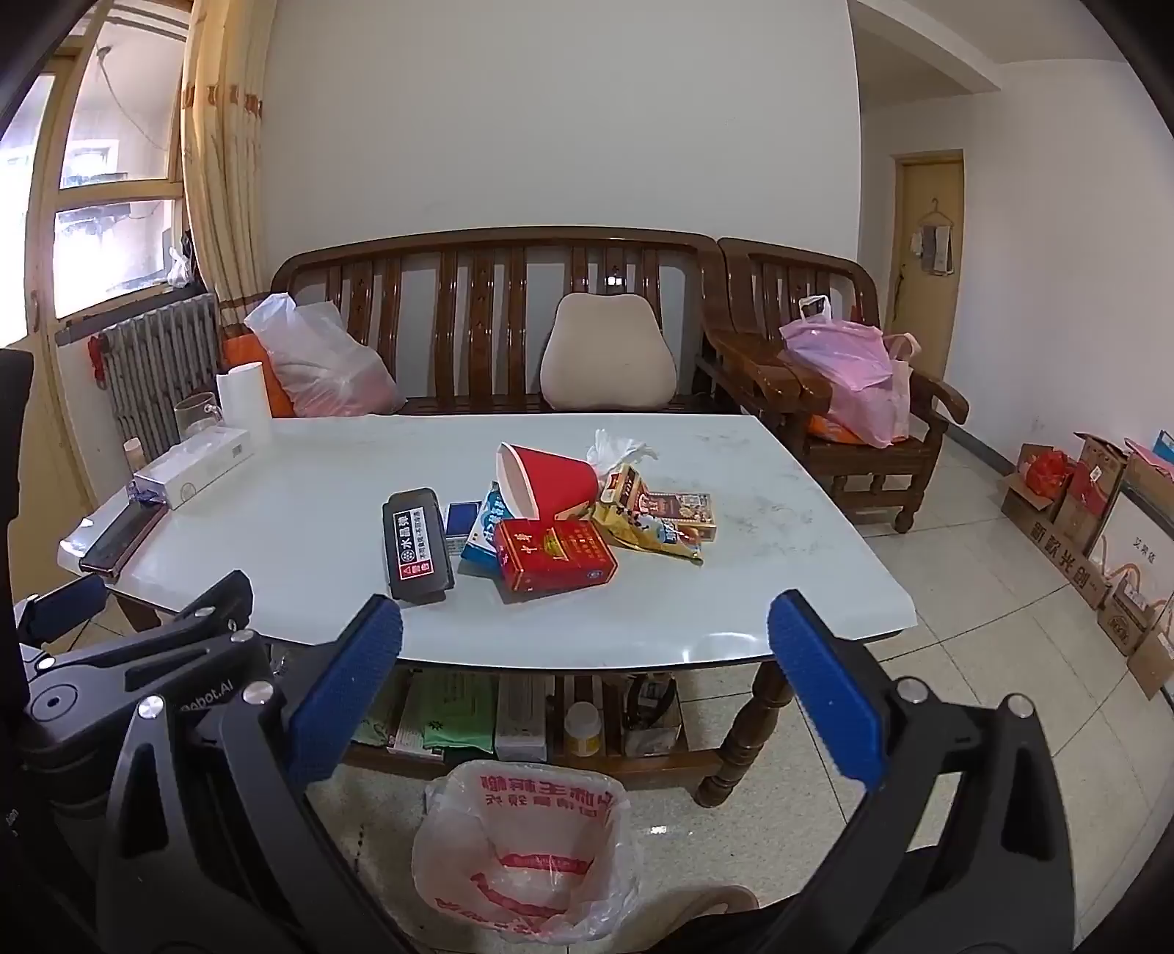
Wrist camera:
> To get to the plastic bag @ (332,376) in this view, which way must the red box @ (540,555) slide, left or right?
left
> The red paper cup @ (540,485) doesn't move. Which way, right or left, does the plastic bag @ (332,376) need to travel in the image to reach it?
right
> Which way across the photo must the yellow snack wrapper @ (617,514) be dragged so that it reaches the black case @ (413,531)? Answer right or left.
left
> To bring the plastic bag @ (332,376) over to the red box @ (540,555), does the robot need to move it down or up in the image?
down
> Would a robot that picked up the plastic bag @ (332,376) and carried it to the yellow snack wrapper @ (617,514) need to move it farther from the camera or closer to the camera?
closer
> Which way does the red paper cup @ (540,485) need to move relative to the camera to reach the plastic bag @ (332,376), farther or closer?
farther
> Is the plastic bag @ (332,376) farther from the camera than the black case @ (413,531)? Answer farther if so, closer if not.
farther
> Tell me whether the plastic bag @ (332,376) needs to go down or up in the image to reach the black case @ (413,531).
down
